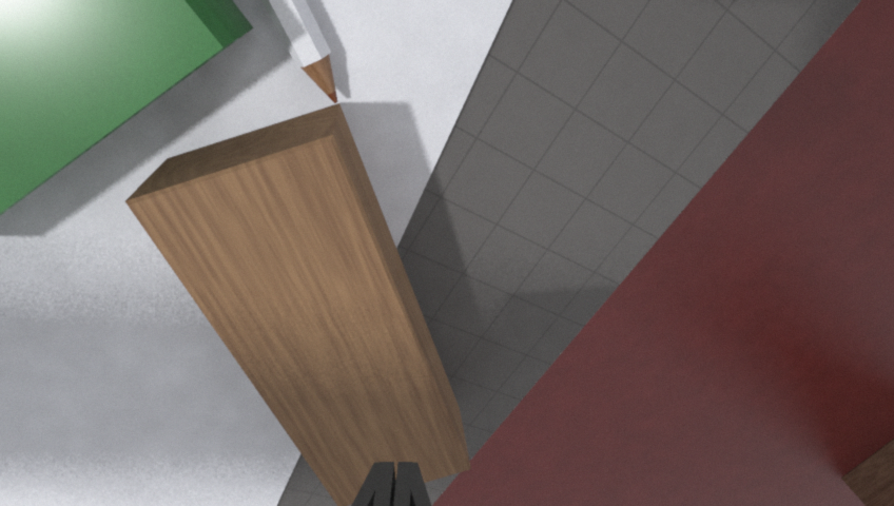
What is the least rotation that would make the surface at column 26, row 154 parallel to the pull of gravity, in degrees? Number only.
90
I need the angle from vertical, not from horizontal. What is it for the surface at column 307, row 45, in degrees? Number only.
89
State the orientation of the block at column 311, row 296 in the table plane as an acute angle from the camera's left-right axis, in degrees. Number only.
74
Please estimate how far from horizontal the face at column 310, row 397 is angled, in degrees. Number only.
0
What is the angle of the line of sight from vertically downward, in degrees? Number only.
32
